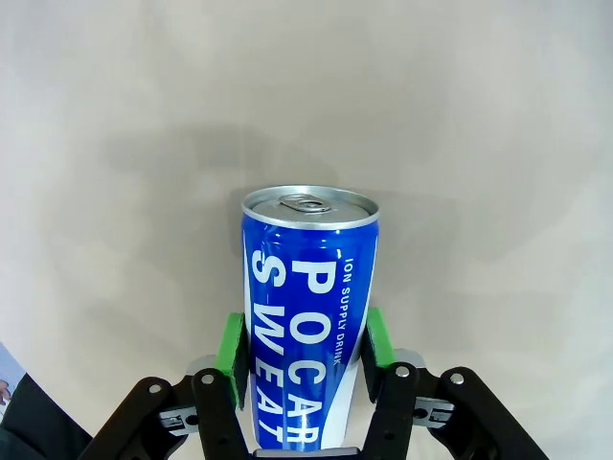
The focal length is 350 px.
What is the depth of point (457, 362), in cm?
17.7
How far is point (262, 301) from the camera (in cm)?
11.9
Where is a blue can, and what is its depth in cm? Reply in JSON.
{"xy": [309, 235], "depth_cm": 10.7}
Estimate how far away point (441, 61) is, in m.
0.12
